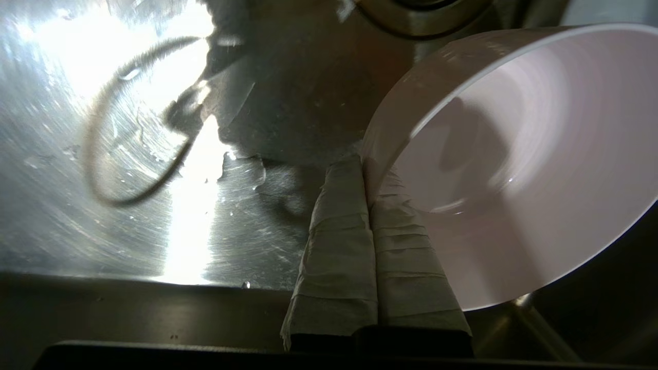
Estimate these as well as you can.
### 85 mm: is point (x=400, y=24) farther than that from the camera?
Yes

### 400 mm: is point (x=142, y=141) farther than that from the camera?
No

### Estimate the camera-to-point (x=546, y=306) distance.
Approx. 329 mm

